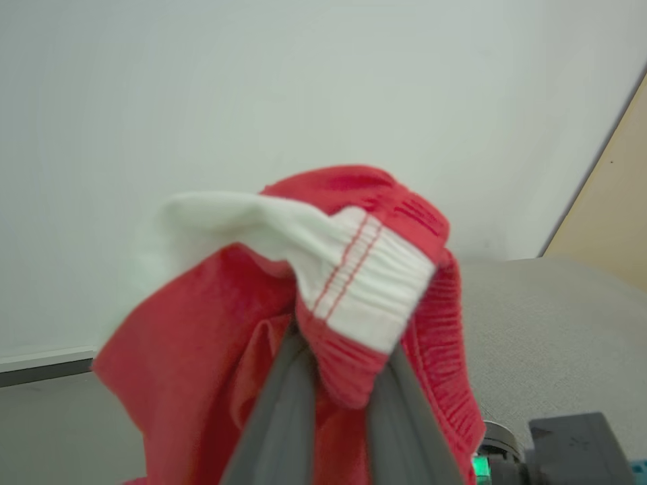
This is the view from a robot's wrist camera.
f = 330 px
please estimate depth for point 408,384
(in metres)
0.067 metres from the camera.
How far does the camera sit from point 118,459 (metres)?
Roughly 0.554 metres from the viewpoint.
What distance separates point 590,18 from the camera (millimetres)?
Point 590,18 sits about 938 millimetres away.
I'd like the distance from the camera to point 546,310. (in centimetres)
Maybe 64.9 centimetres.
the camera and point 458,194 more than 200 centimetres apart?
No
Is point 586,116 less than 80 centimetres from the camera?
No
